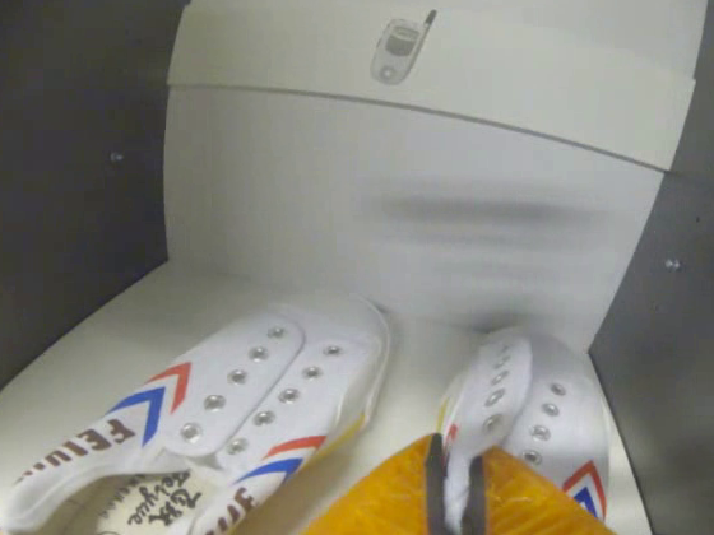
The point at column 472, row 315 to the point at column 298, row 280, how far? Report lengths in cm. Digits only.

13.4

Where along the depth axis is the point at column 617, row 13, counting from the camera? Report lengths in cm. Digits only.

17.3

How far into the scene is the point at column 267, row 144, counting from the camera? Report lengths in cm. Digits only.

27.6

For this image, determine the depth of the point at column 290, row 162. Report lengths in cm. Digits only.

27.8

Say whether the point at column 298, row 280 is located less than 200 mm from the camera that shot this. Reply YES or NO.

NO

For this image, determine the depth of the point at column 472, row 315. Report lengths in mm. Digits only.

292

